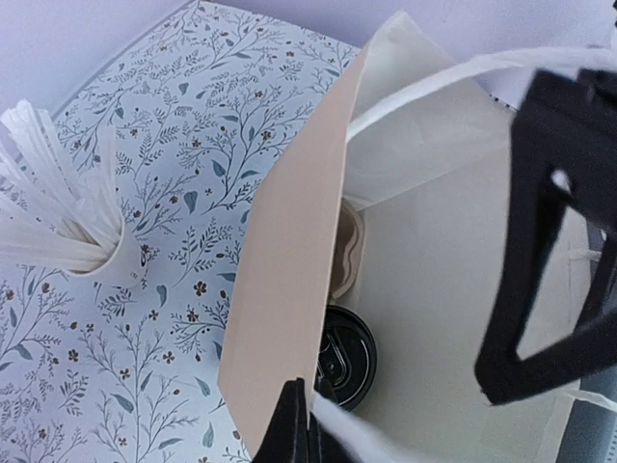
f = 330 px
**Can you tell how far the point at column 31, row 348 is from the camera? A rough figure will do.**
I'd estimate 0.32 m.

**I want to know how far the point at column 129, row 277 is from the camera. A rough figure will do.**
Roughly 0.34 m from the viewpoint.

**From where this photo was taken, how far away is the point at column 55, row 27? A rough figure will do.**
The point at column 55, row 27 sits about 0.38 m away.

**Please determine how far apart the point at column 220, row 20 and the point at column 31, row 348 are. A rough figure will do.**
approx 0.70 m

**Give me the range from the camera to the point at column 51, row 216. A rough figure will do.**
About 0.23 m from the camera.

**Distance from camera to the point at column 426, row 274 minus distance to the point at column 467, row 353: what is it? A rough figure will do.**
About 0.06 m further away.

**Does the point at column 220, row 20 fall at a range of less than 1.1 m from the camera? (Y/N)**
Y.

